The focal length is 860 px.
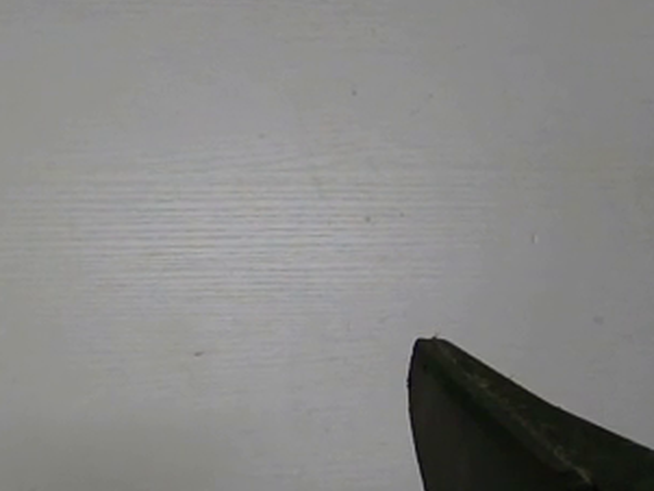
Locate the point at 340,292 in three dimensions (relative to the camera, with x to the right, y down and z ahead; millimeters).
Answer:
(6, 25, 454)

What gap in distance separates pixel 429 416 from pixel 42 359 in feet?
1.06

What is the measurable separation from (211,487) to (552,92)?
289mm

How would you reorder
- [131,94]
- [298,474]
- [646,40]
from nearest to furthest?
1. [298,474]
2. [131,94]
3. [646,40]

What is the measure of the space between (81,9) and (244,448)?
25.7 centimetres

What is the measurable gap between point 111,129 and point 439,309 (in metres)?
0.20

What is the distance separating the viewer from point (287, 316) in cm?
44.6

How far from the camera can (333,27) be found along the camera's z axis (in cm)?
49.1

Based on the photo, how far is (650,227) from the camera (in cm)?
49.5

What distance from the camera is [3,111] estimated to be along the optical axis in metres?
0.45

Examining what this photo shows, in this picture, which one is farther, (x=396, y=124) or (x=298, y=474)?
(x=396, y=124)

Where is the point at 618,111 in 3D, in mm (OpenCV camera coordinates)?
(161, -75, 510)

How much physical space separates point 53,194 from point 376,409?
203 millimetres

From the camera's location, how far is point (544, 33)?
51.4 centimetres

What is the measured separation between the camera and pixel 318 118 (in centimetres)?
47.6

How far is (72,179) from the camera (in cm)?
44.3

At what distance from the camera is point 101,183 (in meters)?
0.45

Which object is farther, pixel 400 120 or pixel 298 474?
pixel 400 120

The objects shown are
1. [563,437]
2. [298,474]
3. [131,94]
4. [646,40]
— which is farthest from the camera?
[646,40]

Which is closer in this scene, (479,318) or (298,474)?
(298,474)

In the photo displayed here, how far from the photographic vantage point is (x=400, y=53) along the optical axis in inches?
19.47

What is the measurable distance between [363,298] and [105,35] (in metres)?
0.20

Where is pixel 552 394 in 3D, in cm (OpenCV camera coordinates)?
(11.5, 7.7, 46.2)
